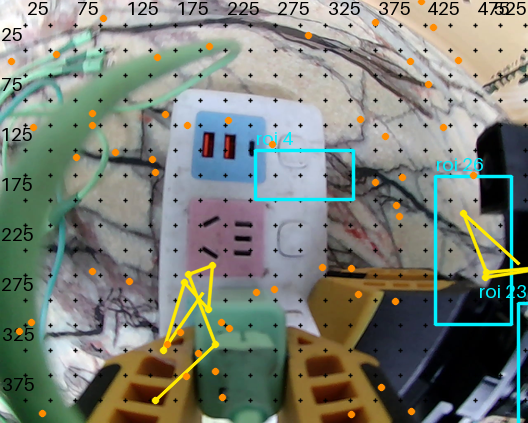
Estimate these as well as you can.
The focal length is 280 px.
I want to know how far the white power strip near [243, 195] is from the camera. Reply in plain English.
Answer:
It's 4.9in away.
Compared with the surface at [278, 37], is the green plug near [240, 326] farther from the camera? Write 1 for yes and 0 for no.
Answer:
0
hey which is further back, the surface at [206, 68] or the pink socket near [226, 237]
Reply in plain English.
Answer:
The surface at [206, 68], it's more distant.
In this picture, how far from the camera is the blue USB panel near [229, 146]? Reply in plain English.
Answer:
The depth is 4.9in.
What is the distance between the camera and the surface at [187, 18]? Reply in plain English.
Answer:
Looks like 6.6in.
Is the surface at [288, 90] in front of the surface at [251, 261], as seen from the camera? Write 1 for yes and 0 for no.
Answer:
0
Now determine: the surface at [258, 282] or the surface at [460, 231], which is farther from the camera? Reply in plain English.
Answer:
The surface at [460, 231], it's more distant.
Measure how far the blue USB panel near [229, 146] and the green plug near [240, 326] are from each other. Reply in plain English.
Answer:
About 3.2in apart.
